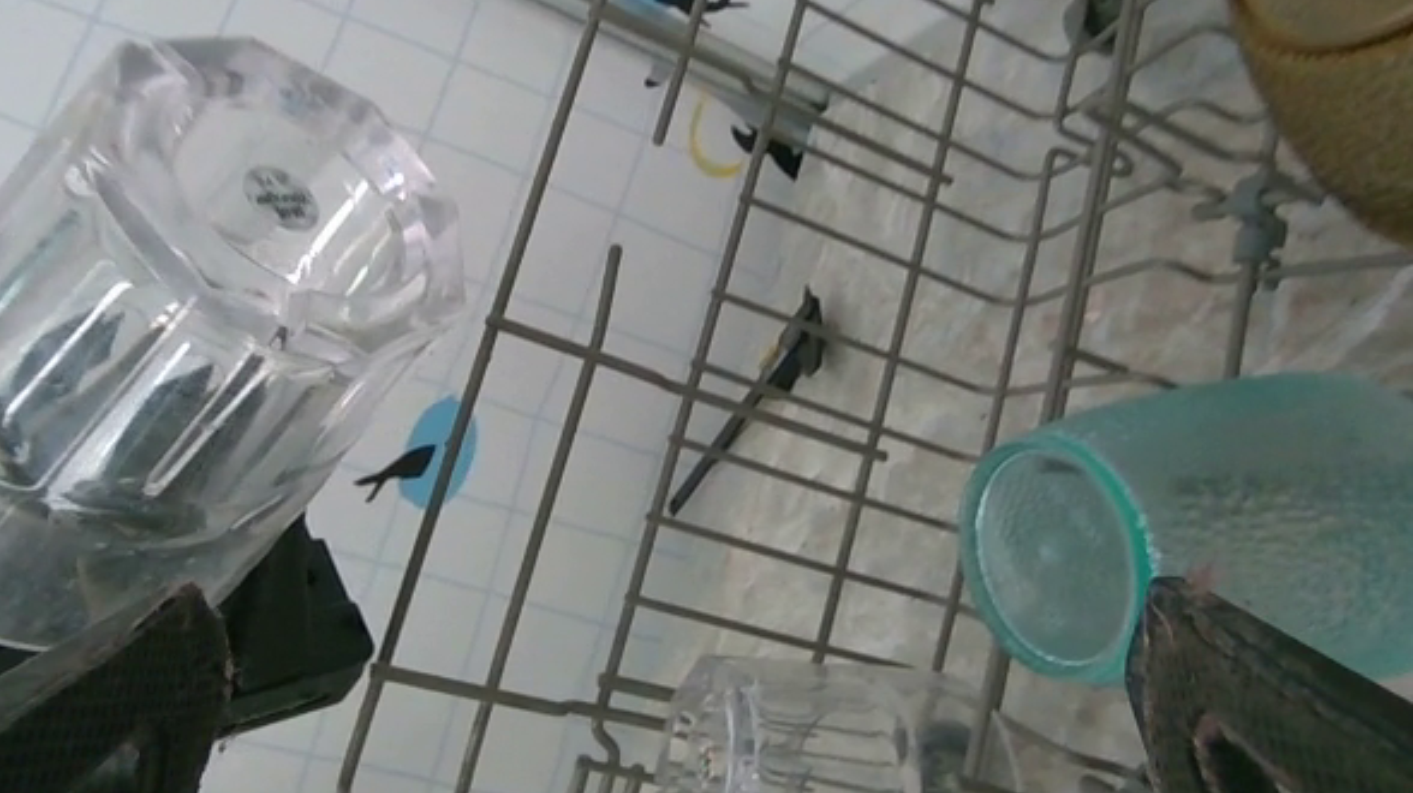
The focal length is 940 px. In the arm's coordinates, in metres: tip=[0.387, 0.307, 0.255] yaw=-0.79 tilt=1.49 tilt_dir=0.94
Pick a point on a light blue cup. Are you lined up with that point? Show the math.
Light blue cup: pixel (1260, 486)
Where the gripper would land if lowered vertically: right of the picture
Error right in the picture: about -0.004 m
Error up in the picture: about 0.078 m
Picture right, in the arm's axes = (cos(yaw), sin(yaw)) = (cos(-0.79), sin(-0.79)) = (0.704, -0.710)
Picture up, in the arm's axes = (-sin(yaw), cos(yaw)) = (0.710, 0.704)
Move = error right * picture right + error up * picture up = -0.004 * (0.704, -0.710) + 0.078 * (0.710, 0.704) = (0.053, 0.058) m
New position = tip + move = (0.387, 0.307) + (0.053, 0.058) = (0.440, 0.365) m
Length of the move = sqrt(0.053^2 + 0.058^2) = 0.079 m
Lined up (within 0.02 m)? 0.079 >= 0.02, so no
